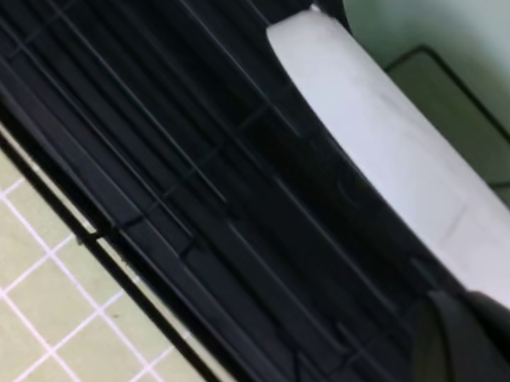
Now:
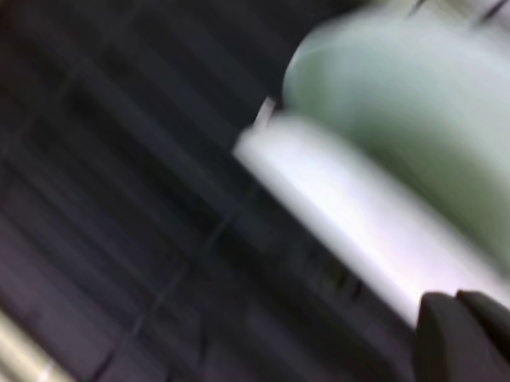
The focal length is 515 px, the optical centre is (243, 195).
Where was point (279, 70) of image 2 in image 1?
out of view
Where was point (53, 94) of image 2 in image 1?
out of view
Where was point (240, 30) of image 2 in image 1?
out of view
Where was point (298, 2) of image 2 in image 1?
out of view
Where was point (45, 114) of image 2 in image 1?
out of view
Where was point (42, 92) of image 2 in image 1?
out of view
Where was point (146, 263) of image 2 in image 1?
[228, 132]
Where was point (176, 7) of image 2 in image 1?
out of view
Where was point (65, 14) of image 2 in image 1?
out of view
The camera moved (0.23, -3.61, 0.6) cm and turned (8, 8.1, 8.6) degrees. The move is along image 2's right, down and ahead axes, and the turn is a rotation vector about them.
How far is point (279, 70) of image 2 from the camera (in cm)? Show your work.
In image 1: out of view, so can't triangulate
Depth by eye ≈ 38.1 cm
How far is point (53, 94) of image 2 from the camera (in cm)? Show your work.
In image 1: out of view, so can't triangulate
Depth by eye ≈ 37.1 cm
